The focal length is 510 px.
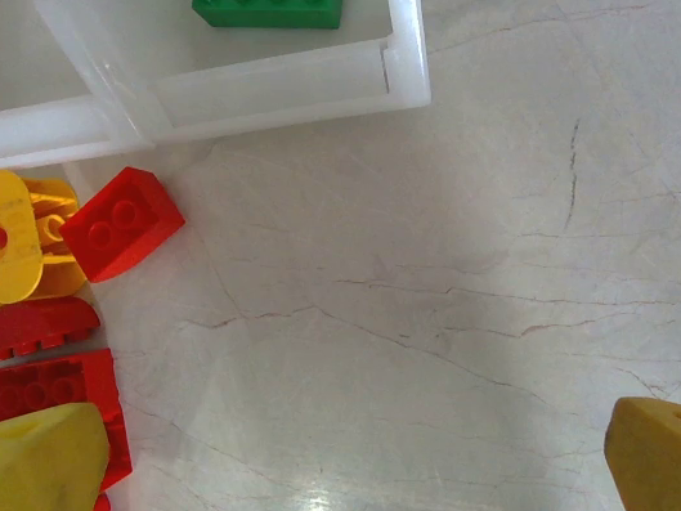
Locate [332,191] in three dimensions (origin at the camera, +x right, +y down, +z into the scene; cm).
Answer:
(-0.3, -2.9, 22.9)

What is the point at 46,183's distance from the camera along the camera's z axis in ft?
0.817

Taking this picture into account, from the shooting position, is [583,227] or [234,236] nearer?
[583,227]

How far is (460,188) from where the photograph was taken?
8.46 inches

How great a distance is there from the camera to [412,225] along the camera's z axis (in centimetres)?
22.0

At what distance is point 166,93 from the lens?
19.7 cm

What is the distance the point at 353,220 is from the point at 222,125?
0.069m

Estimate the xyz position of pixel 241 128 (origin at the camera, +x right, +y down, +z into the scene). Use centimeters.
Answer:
(-4.1, -5.2, 20.7)

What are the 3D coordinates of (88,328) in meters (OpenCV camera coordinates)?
(-0.125, 0.036, 0.252)

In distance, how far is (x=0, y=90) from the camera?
10.59 inches

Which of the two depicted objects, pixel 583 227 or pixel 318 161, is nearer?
pixel 583 227

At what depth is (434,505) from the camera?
0.718ft

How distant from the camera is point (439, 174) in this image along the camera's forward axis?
8.54 inches

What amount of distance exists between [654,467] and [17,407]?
0.876 feet

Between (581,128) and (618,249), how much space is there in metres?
0.051

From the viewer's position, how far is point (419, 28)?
170mm

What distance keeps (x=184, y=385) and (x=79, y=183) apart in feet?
0.387

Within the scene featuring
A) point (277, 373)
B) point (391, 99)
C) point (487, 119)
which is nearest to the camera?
point (391, 99)

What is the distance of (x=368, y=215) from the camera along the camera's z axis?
0.225 metres

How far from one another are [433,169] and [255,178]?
8.3 cm

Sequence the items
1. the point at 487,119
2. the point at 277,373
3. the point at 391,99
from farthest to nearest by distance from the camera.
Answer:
1. the point at 277,373
2. the point at 487,119
3. the point at 391,99

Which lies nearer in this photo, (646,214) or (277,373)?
(646,214)

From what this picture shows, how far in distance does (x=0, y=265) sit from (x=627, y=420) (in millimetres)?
256
